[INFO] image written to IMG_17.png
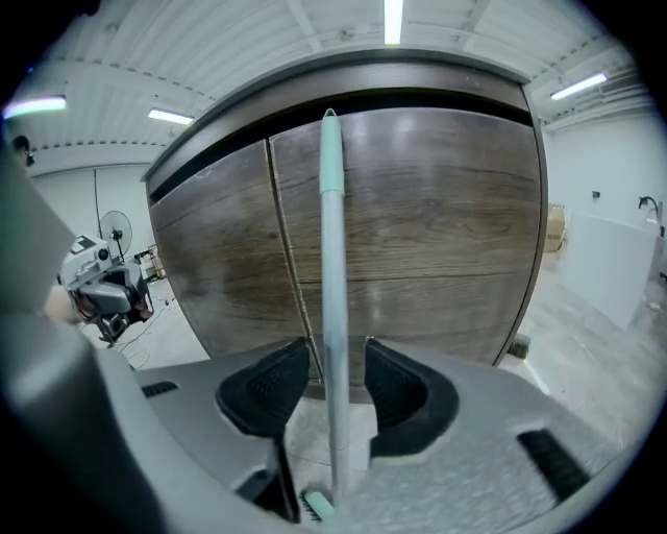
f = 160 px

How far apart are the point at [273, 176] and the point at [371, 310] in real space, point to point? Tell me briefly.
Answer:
Straight line: 0.236 m.
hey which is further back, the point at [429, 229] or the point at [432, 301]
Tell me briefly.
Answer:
I think the point at [432, 301].
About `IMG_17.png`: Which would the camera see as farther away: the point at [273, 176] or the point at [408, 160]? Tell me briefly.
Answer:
The point at [273, 176] is more distant.
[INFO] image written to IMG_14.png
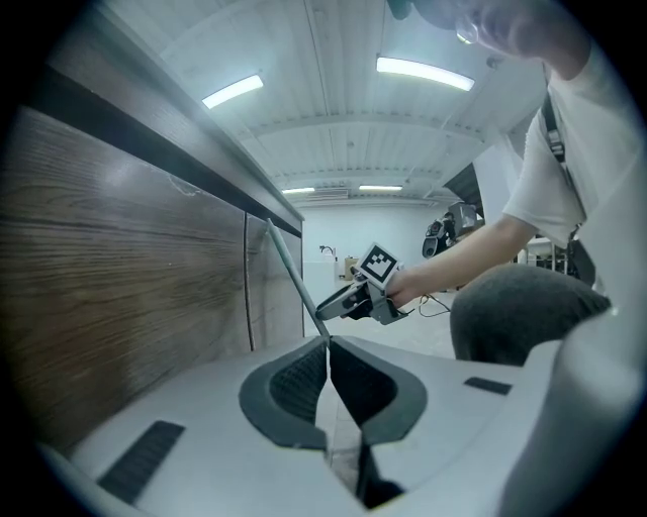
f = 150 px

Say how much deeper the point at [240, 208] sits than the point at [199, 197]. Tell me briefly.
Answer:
That's about 0.089 m.
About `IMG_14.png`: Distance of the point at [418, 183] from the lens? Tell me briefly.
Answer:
3.783 m from the camera.
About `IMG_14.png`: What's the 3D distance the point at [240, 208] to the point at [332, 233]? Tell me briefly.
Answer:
Looks like 4.973 m.
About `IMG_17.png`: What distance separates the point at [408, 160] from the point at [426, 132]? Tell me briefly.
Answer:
I get 0.043 m.
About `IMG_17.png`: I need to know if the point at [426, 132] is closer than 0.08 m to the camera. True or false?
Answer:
false
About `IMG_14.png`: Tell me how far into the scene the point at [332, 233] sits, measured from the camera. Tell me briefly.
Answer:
Its depth is about 5.134 m.
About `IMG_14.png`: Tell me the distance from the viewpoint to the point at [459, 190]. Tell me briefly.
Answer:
Roughly 3.268 m.
